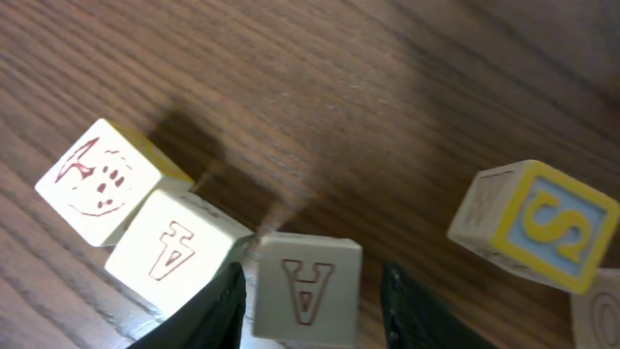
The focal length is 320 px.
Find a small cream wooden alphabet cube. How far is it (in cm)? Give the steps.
Position in the image: (308, 265)
Endpoints: (257, 284), (358, 294)
Size in pixels = √((358 - 257)² + (294 - 284)²) = 101 px
Actual size ≈ 2.9 cm
Distance = focal length × actual size / size in pixels = 320 × 2.9 / 101 = 9.2 cm
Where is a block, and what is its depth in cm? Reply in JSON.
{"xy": [95, 185], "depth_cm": 9.7}
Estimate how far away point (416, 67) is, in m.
0.130
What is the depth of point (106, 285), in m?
0.123
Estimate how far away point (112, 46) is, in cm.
13.5
